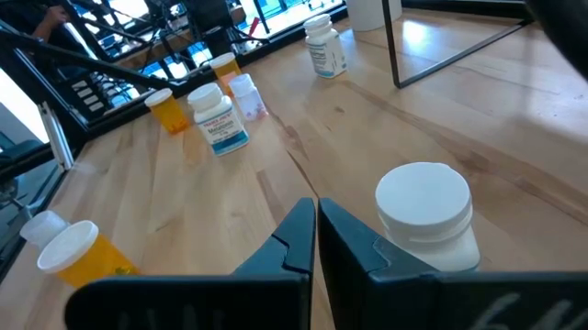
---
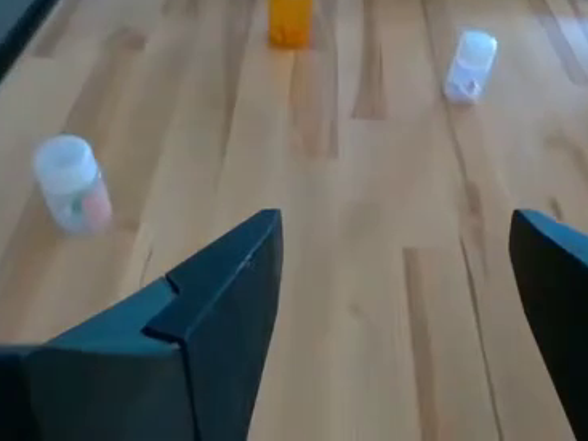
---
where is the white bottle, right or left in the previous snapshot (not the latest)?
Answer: right
